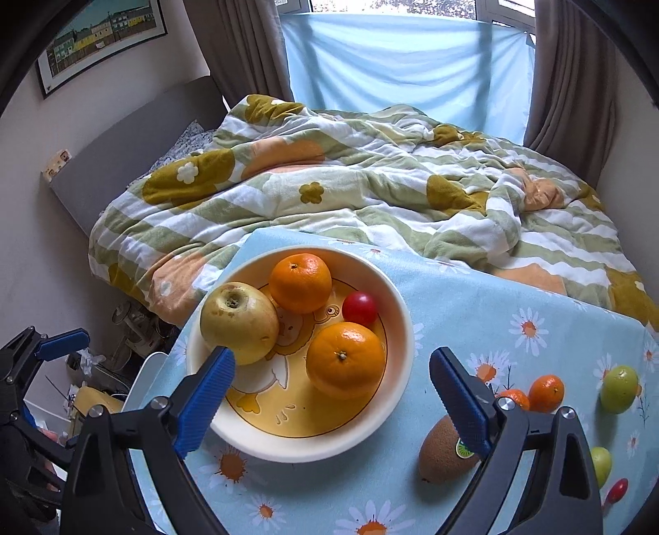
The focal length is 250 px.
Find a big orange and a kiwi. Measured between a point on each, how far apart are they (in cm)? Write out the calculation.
Big orange: pixel (346, 359), depth ≈ 16.4 cm
Kiwi: pixel (440, 463), depth ≈ 13.0 cm
Gap in the image plane ≈ 9.9 cm
Depth gap = 16.4 - 13.0 = 3.4 cm
Straight-line distance = √(gap in the image plane² + depth gap²) = √(9.9² + 3.4²) = 10.5 cm
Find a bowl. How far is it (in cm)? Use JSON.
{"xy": [271, 415], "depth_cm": 19.0}
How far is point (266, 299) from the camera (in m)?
0.211
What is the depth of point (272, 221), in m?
0.650
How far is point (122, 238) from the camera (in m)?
0.618
